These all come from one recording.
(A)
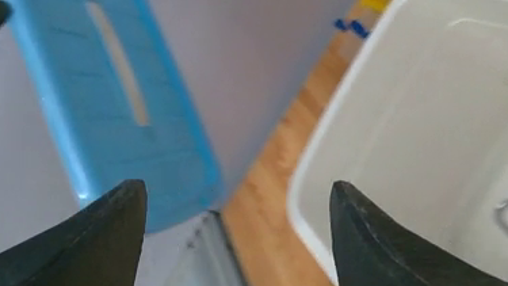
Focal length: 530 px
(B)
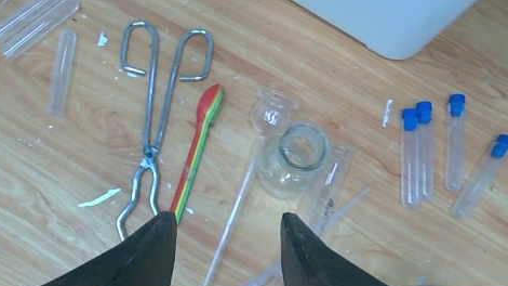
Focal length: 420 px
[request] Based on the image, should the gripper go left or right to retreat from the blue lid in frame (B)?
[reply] Left
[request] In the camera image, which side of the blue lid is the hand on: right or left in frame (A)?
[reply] Right
